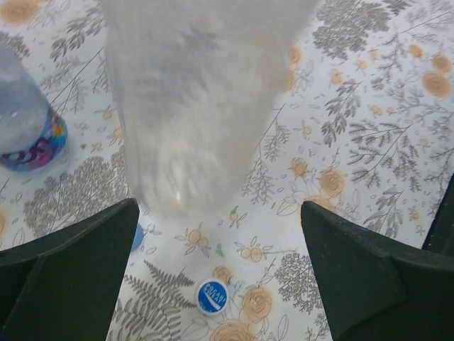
(1) To bring the blue label at (211, 296) into the middle of the view after focusing on the labelled bottle at (33, 131), should I tell the operator to pan left or right?
(A) left
(B) right
Solution: B
(2) If someone behind the camera can't find the labelled bottle at (33, 131), should I say check to the right or left of the blue label at (211, 296)?
(A) right
(B) left
Solution: B
